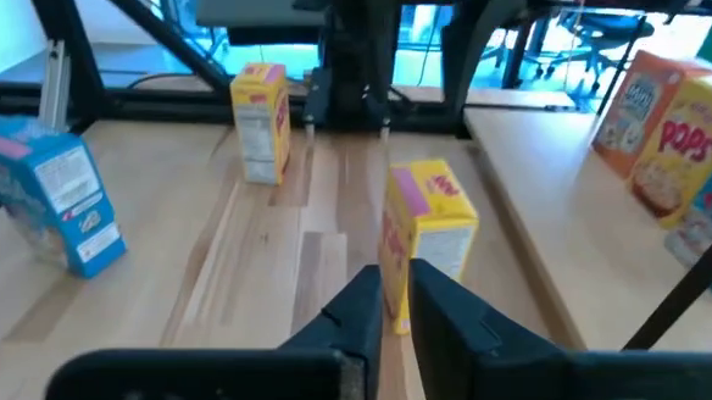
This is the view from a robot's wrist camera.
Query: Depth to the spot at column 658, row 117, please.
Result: 38.5 centimetres
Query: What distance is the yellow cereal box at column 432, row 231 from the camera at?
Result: 24.4 centimetres
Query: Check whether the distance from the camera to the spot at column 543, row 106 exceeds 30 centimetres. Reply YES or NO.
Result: YES
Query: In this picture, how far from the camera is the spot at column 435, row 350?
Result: 7.8 centimetres
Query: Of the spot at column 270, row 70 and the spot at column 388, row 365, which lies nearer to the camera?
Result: the spot at column 388, row 365
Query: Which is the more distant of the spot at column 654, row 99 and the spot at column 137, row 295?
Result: the spot at column 654, row 99
